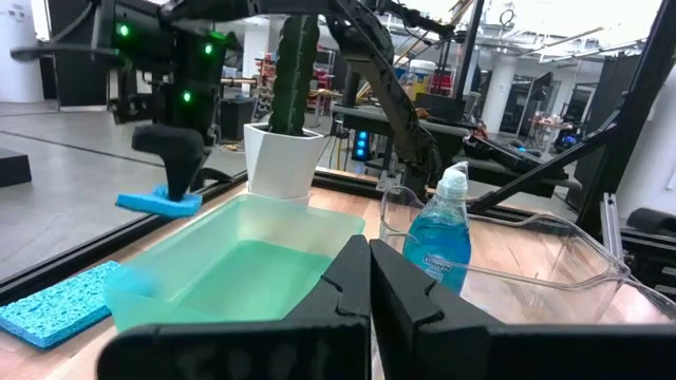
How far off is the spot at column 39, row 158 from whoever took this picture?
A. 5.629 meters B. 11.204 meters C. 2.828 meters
C
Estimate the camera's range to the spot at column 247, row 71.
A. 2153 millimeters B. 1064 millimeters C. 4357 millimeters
C
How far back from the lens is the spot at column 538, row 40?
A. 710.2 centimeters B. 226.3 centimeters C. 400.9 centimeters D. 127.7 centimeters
C
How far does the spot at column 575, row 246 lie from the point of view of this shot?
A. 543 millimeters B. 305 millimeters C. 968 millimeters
A
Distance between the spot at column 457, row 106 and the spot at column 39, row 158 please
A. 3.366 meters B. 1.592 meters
A
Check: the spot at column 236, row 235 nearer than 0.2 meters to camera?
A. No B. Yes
A
